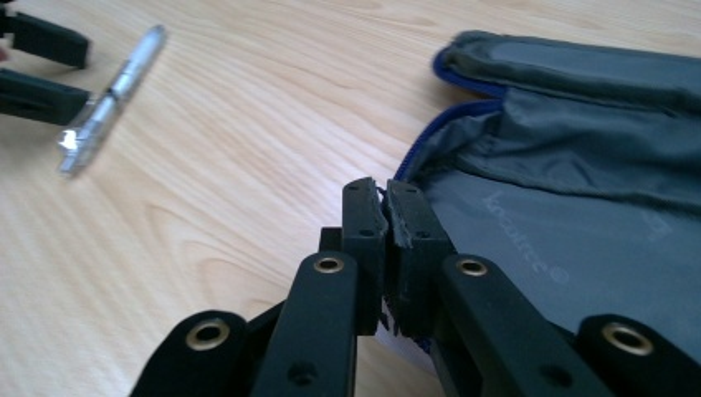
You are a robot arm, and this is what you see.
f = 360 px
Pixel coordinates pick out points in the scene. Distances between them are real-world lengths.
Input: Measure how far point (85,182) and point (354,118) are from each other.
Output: The actual distance between point (85,182) and point (354,118) is close to 0.15 metres.
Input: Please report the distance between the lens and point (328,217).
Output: The z-distance from the camera to point (328,217) is 0.17 metres.
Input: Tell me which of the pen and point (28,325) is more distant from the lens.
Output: Out of the pen and point (28,325), the one further from the camera is the pen.
